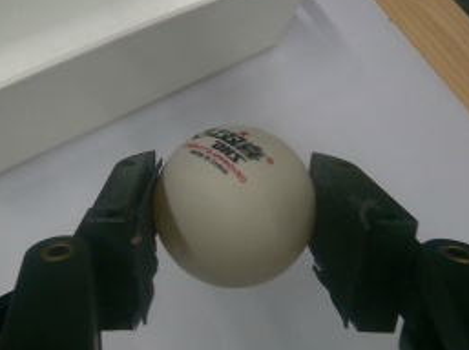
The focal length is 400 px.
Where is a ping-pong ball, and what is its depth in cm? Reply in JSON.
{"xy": [234, 186], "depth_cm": 8.4}
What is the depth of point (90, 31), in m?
0.298
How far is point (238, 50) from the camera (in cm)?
27.5
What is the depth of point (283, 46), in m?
0.314
